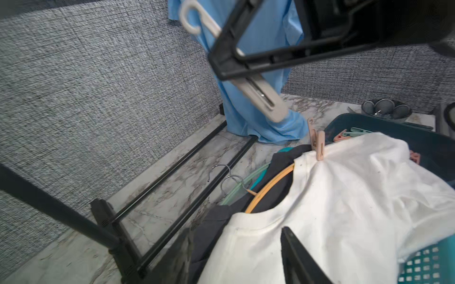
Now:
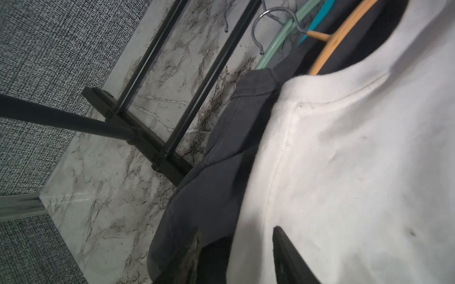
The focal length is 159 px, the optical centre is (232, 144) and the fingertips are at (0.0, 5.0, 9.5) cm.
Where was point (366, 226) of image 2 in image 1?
out of view
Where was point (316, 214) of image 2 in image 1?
out of view
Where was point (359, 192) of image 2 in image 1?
out of view
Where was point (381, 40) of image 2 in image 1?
[282, 198]
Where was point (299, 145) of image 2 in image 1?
[235, 255]
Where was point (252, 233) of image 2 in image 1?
out of view
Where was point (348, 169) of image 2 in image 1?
[263, 275]
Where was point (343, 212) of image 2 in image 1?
out of view
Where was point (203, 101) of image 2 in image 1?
[185, 221]
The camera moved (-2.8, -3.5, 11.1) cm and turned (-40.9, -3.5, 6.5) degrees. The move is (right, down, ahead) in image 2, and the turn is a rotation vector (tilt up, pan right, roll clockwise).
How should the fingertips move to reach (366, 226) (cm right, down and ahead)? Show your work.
Same point in image 1: out of view, so can't triangulate
Depth ≈ 10.8 cm
Right of the camera ≈ 9.1 cm
Down from the camera ≈ 5.2 cm
From the fingertips = (right, down, depth) − fingertips = (9.1, 5.2, 10.8) − (0.0, 5.0, 9.5) = (9.1, 0.2, 1.3) cm
If I closed now, would that point be between the fingertips? no
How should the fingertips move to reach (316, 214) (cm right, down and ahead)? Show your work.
Same point in image 1: out of view, so can't triangulate
Depth ≈ 11.4 cm
Right of the camera ≈ 6.0 cm
Down from the camera ≈ 4.7 cm
From the fingertips = (right, down, depth) − fingertips = (6.0, 4.7, 11.4) − (0.0, 5.0, 9.5) = (6.0, -0.3, 1.9) cm
If I closed now, would that point be between the fingertips? no
